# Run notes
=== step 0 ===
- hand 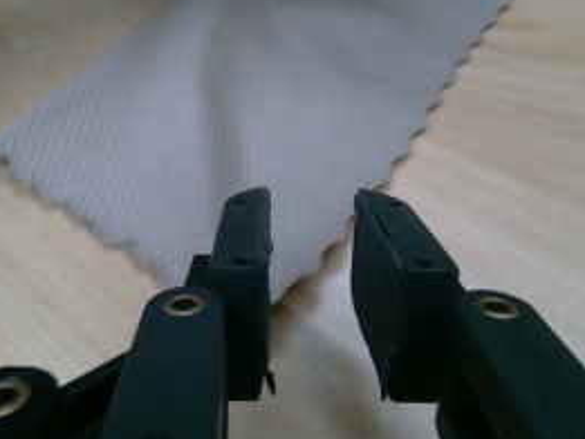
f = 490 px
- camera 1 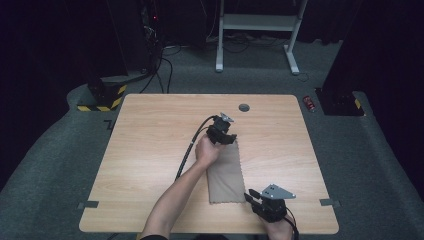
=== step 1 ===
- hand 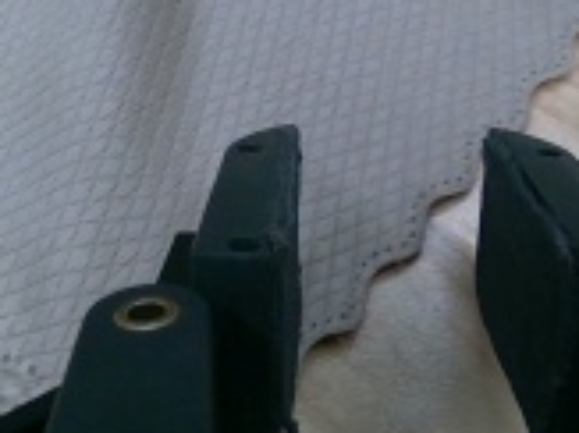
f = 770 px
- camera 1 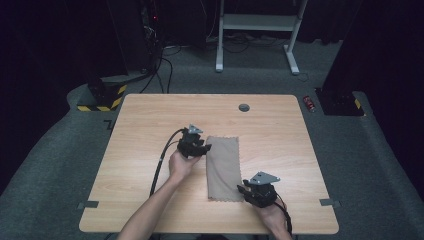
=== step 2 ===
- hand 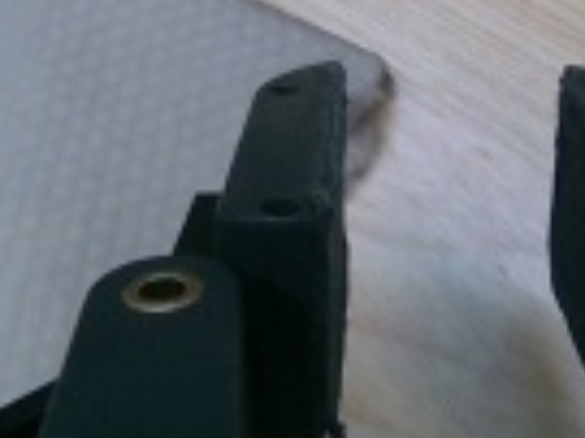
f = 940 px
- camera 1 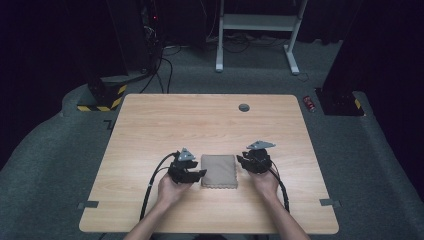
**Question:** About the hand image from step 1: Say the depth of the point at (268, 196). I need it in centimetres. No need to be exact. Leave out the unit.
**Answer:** 8

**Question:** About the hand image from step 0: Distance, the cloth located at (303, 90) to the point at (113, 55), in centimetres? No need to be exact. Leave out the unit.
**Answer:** 8

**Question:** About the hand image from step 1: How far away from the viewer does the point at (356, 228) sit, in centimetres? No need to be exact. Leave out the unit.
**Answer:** 12

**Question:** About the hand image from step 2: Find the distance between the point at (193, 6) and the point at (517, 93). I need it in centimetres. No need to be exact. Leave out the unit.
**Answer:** 5

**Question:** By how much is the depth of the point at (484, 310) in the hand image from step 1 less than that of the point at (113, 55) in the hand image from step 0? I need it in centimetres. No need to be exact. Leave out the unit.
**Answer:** 9

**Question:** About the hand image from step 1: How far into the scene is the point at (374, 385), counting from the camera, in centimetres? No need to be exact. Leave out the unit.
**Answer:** 11

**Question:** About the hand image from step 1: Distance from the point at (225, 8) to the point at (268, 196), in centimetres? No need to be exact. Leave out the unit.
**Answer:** 7

